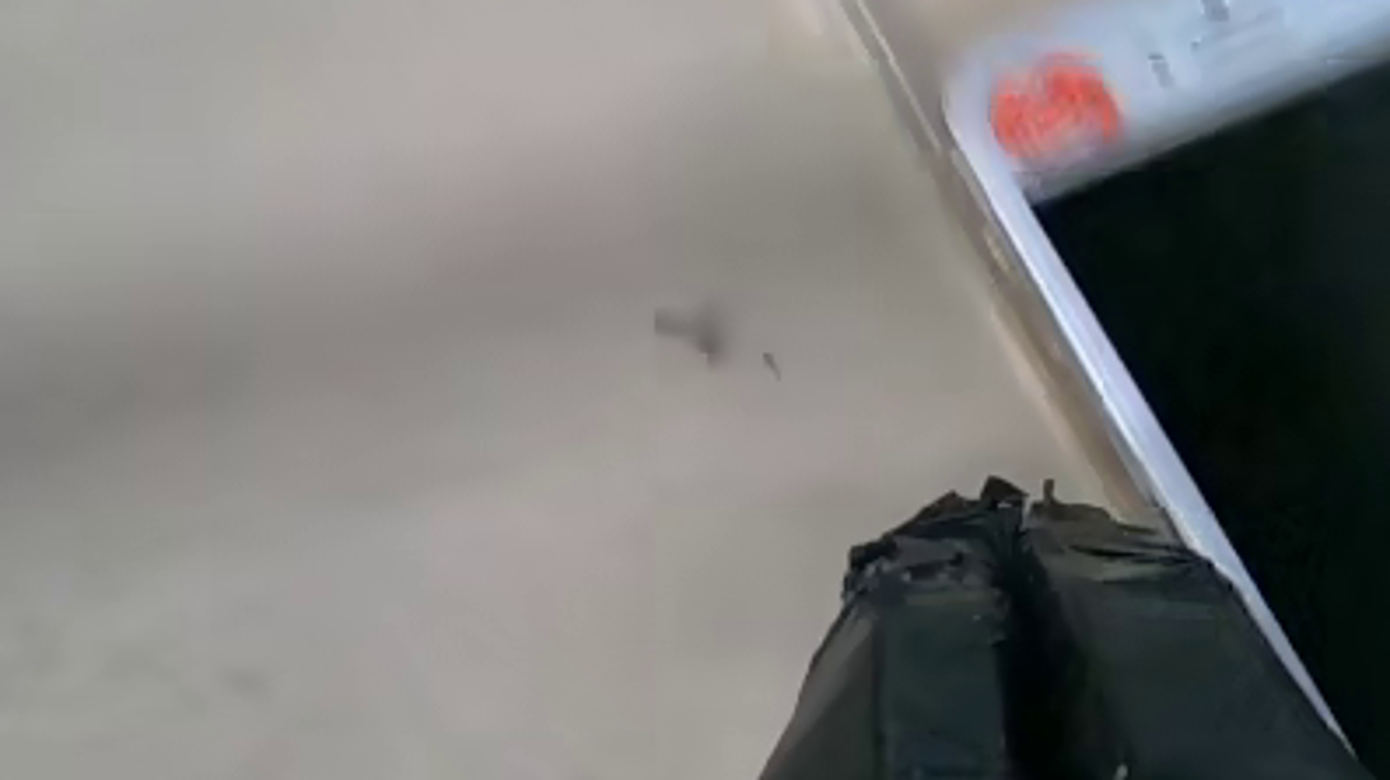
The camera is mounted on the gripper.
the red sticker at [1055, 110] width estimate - 11 mm
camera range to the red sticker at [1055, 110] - 130 mm
